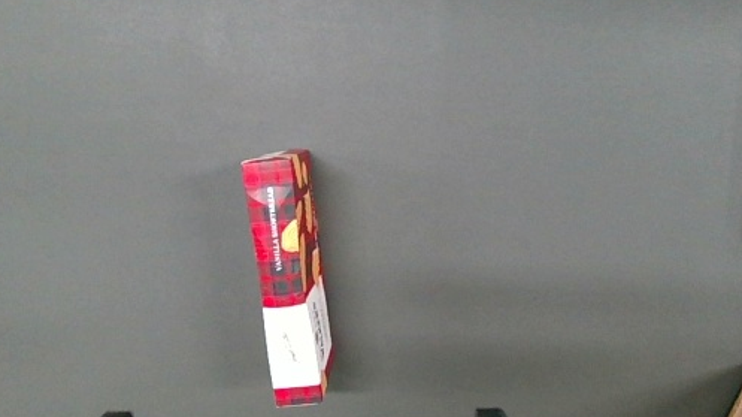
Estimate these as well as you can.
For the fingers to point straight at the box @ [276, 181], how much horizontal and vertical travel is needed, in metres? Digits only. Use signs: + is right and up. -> [-0.035, +0.041]
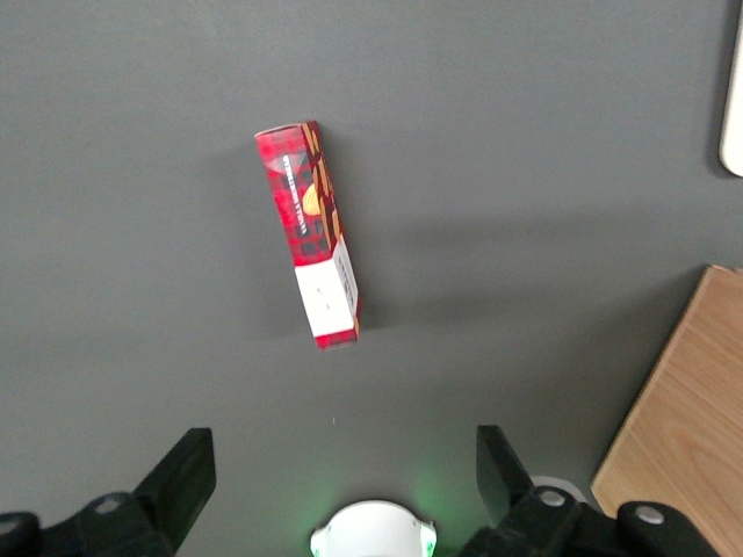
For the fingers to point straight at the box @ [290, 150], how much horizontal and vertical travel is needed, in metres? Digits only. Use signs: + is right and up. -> [-0.055, +0.126]
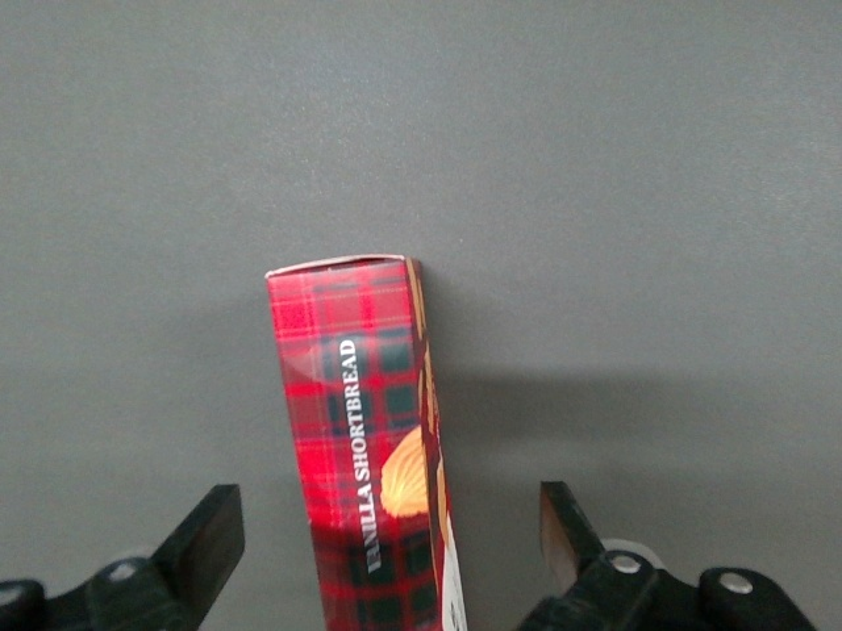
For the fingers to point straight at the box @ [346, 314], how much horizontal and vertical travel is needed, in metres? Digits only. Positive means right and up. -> [-0.009, +0.058]
